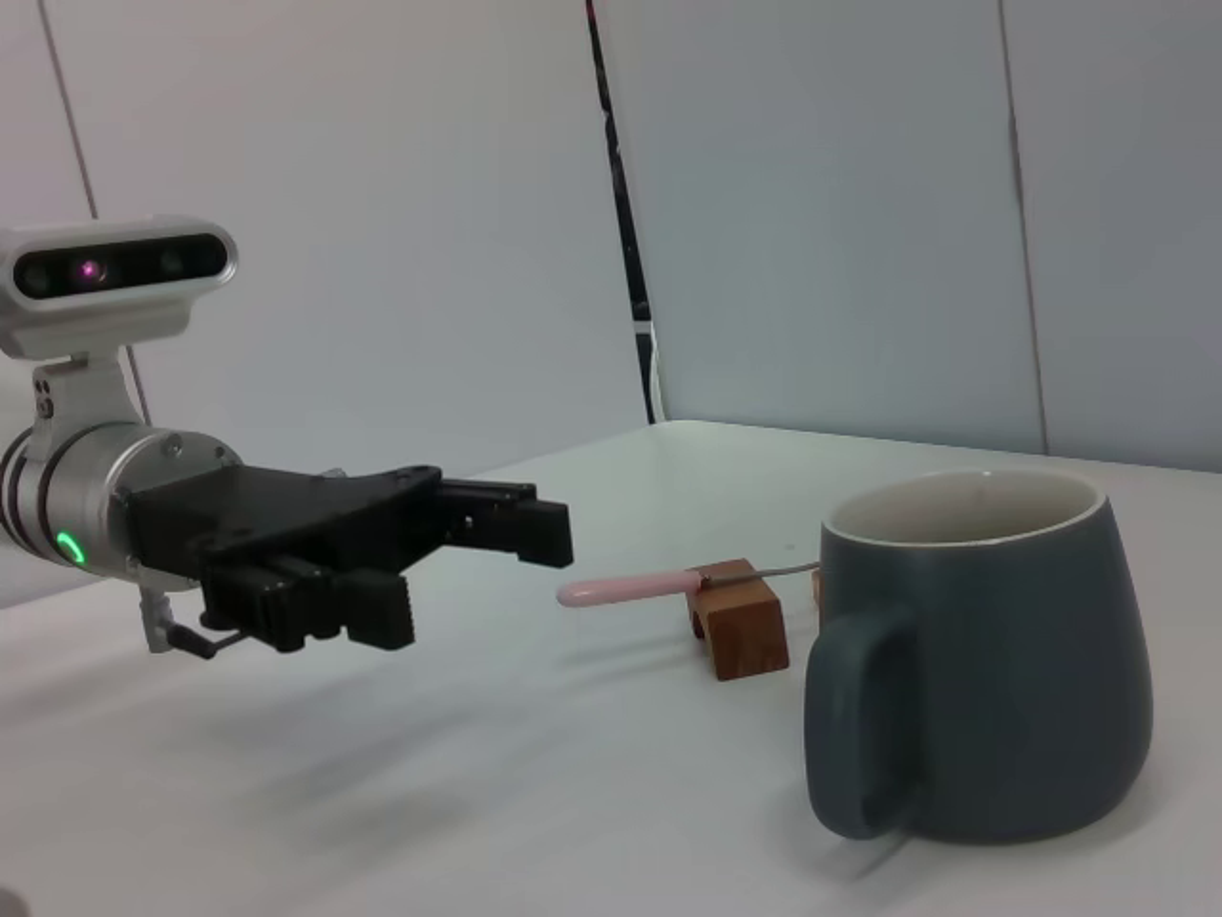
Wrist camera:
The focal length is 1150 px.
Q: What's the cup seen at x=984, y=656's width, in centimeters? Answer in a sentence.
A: For the cup seen at x=984, y=656, the width is 9.6 centimeters.
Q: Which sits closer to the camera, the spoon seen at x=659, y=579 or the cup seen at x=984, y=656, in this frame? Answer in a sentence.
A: Between the spoon seen at x=659, y=579 and the cup seen at x=984, y=656, the lens is nearest to the cup.
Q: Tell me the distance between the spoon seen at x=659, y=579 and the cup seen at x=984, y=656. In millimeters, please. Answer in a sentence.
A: The direct distance between the spoon seen at x=659, y=579 and the cup seen at x=984, y=656 works out to 192 millimeters.
